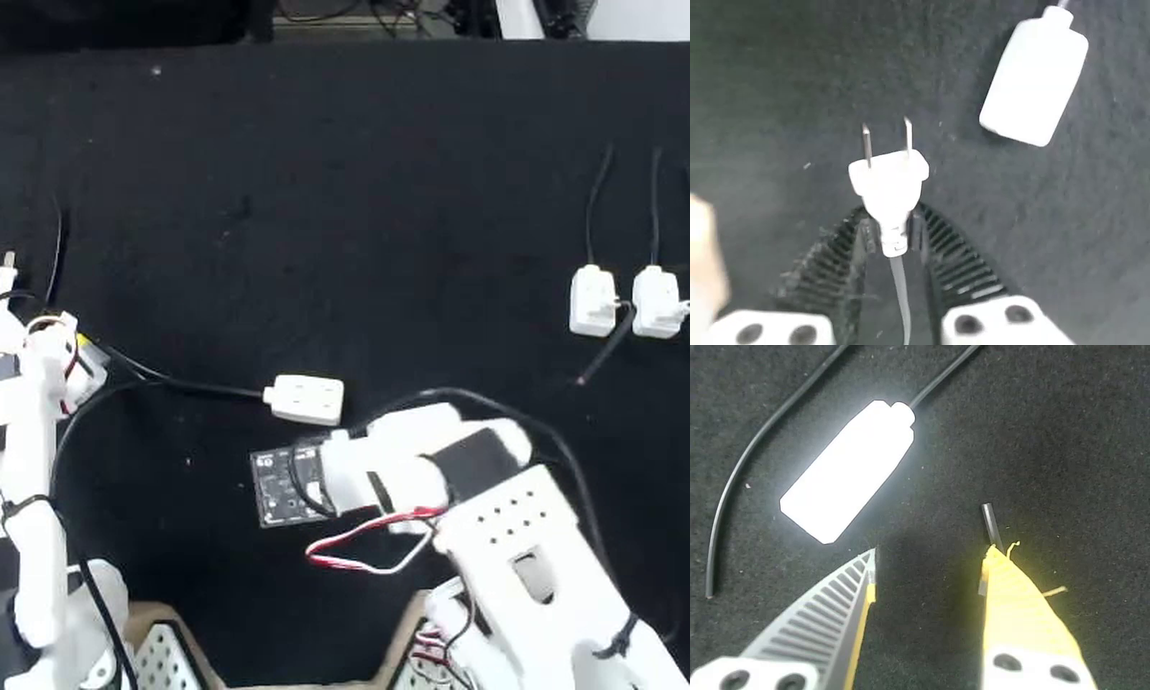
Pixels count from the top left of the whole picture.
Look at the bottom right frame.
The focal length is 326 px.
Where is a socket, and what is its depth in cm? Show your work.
Location: (845, 482)
Edge pixels: (800, 527), (908, 406)
Size in the image = √((908 − 800)² + (527 − 406)²) = 162 px
Physical size ≈ 5.5 cm
Distance from the camera = focal length × physical size / size in the image = 326 × 5.5 / 162 = 11.1 cm
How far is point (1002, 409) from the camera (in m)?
0.139
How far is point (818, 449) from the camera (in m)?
0.128
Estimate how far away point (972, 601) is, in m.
0.152
